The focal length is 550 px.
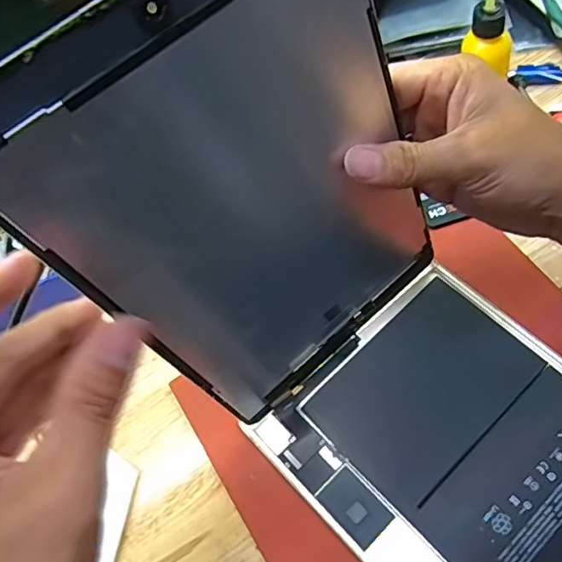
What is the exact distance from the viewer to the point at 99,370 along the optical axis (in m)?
0.196

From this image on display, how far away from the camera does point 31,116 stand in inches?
7.40

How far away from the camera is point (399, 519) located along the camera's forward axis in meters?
0.298

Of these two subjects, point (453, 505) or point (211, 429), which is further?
point (211, 429)

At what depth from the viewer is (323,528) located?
12.03 inches

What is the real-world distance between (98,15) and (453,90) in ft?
0.512

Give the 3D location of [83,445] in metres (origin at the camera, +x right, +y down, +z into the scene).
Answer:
(-0.063, 0.054, 0.191)

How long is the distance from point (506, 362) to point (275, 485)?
6.40 inches

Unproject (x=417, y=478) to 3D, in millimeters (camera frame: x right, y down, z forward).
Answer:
(81, 117, 310)

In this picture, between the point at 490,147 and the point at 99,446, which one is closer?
the point at 99,446

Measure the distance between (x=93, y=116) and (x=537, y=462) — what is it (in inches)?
10.94

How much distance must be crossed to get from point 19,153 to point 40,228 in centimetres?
2.7

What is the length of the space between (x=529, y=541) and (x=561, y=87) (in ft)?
1.139

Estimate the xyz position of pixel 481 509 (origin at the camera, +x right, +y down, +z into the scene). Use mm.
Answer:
(113, 129, 289)

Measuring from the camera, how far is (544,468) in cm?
28.9

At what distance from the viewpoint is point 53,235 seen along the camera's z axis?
0.212 metres

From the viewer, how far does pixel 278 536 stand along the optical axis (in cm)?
31.3

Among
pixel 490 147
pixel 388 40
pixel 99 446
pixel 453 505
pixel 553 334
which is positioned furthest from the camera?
pixel 388 40

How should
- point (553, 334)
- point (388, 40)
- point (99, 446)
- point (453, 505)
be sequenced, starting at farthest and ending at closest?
point (388, 40) → point (553, 334) → point (453, 505) → point (99, 446)

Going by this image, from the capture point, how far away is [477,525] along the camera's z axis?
286 mm

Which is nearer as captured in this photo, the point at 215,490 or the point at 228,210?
the point at 228,210

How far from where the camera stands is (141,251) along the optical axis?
0.777 feet

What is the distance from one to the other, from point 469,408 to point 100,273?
22.6 cm
